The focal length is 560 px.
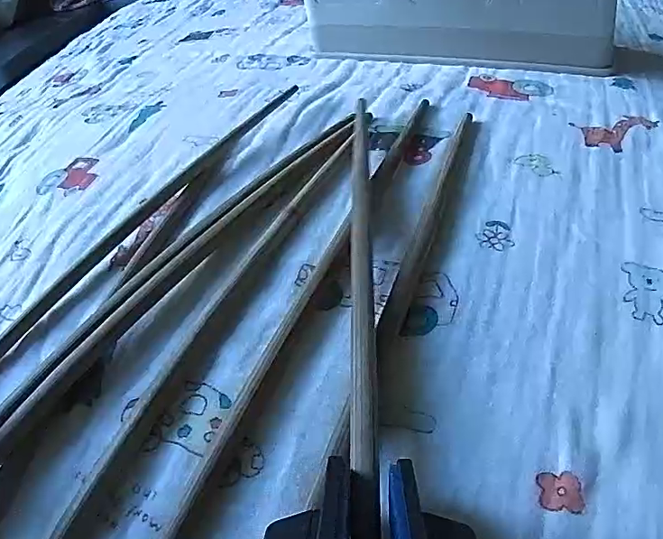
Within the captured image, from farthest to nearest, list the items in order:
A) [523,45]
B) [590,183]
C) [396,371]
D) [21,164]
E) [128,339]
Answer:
[21,164], [523,45], [590,183], [128,339], [396,371]

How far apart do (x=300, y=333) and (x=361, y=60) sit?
218 mm

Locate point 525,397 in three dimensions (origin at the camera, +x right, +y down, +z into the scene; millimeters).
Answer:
(52, 34, 141)

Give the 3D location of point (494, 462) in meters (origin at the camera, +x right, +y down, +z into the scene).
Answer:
(0.041, 0.048, 0.129)

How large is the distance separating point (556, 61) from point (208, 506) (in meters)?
0.285

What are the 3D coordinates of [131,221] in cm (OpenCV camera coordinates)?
(-8.5, -2.2, 22.7)

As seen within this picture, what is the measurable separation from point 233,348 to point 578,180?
0.481 feet

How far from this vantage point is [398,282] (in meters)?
0.178

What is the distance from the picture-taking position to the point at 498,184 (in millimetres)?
210

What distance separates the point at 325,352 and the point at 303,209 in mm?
70

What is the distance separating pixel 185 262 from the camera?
197 mm

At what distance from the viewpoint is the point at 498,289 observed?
17.0 centimetres

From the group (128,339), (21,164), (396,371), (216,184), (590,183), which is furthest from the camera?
(21,164)

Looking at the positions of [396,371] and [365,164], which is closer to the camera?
[396,371]

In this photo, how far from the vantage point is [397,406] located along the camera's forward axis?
0.479ft

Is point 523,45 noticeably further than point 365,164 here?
Yes

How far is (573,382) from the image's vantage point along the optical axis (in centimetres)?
14.1

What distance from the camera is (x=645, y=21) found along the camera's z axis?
13.72 inches

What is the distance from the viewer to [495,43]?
11.40 inches

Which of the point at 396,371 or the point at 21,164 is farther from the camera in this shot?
the point at 21,164

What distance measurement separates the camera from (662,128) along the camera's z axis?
9.05 inches

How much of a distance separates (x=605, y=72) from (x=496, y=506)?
262 millimetres
